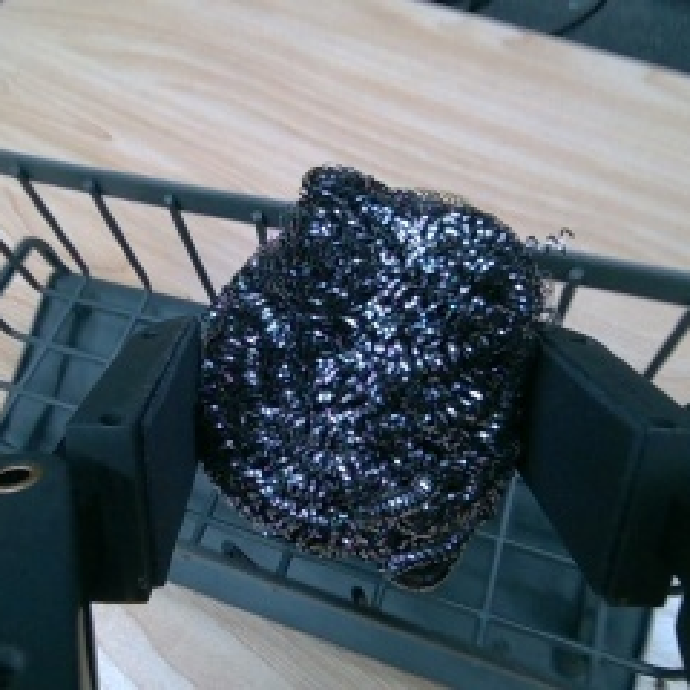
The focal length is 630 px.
Question: Would a ruler show the dark steel-wool scouring ball as wider than 0.08 meters?
Answer: no

Question: Report the point-to-point distance between the dark steel-wool scouring ball at (378,314) and the basket at (47,254). I need it in metres. A rough figure will do. Tell me briefly.
Answer: About 0.18 meters, straight-line.

